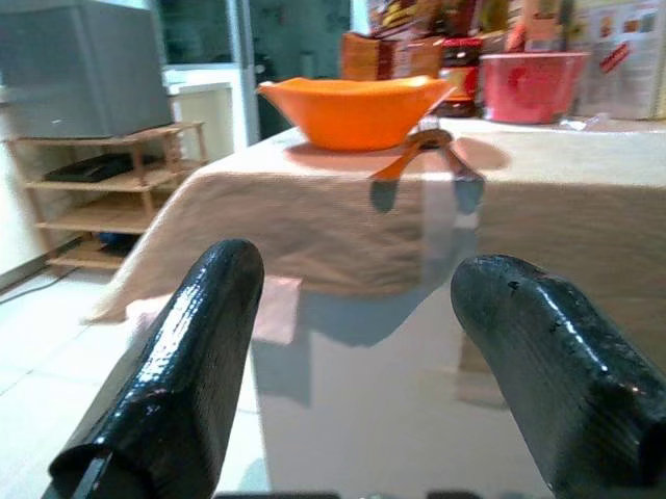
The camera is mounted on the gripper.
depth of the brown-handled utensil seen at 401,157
~13.8 inches.
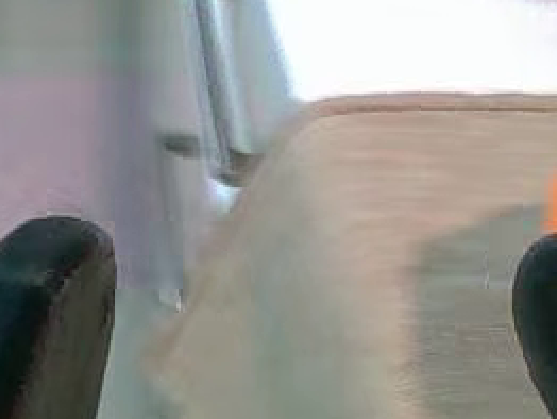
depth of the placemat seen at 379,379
~9.2 inches.
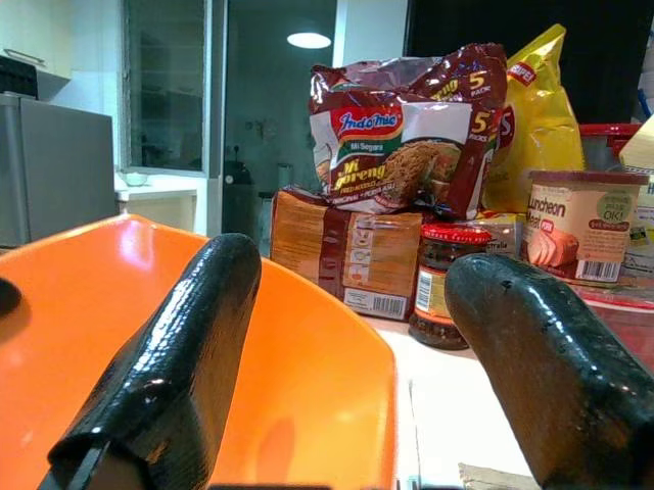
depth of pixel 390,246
~16.9 inches.
